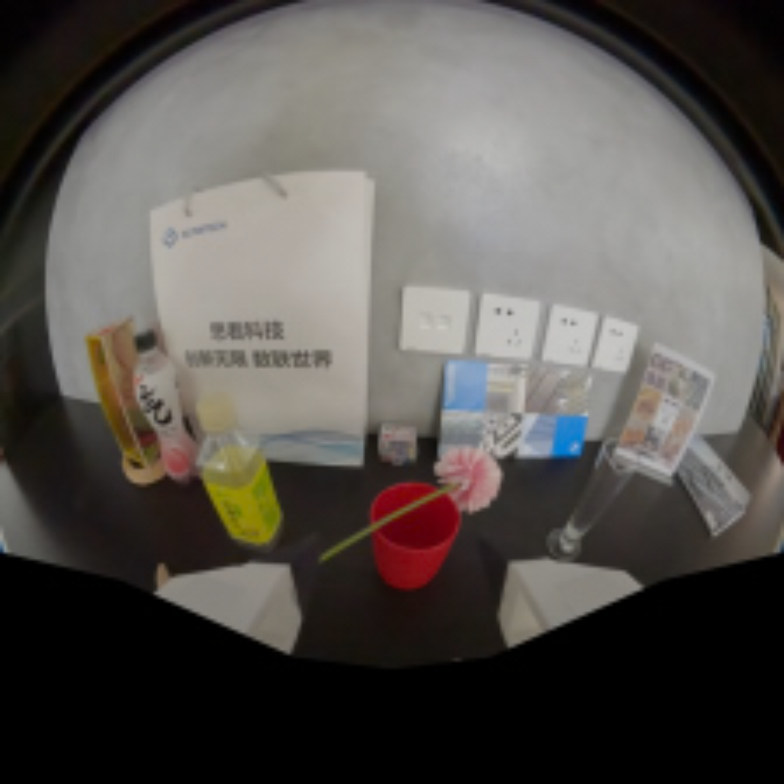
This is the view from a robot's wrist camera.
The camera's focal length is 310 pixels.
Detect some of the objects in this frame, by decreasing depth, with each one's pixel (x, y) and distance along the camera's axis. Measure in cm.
1. small white box: [397, 446], 42.0 cm
2. white wall socket: [614, 351], 38.9 cm
3. white wall socket: [432, 320], 38.1 cm
4. white wall socket: [509, 327], 38.1 cm
5. white wall socket: [572, 334], 38.1 cm
6. red cup: [411, 547], 30.1 cm
7. white paper bag: [260, 285], 27.2 cm
8. white pink bottle: [155, 383], 26.5 cm
9. pink flower: [477, 477], 25.9 cm
10. yellow drink bottle: [236, 470], 21.8 cm
11. clear glass vase: [610, 474], 21.3 cm

